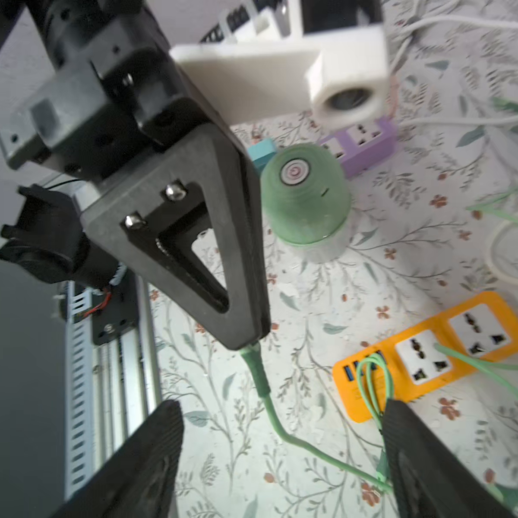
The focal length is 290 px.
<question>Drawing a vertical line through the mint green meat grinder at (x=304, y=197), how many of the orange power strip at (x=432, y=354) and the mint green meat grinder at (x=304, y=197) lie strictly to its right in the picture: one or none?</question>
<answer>one</answer>
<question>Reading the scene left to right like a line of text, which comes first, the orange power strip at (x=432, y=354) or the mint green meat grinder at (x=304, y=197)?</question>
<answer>the mint green meat grinder</answer>
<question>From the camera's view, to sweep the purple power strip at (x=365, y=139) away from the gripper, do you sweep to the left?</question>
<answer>no</answer>
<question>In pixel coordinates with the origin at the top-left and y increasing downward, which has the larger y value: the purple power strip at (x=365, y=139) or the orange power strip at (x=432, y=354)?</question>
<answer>the orange power strip</answer>
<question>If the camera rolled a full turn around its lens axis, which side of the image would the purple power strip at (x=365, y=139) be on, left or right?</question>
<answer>right</answer>
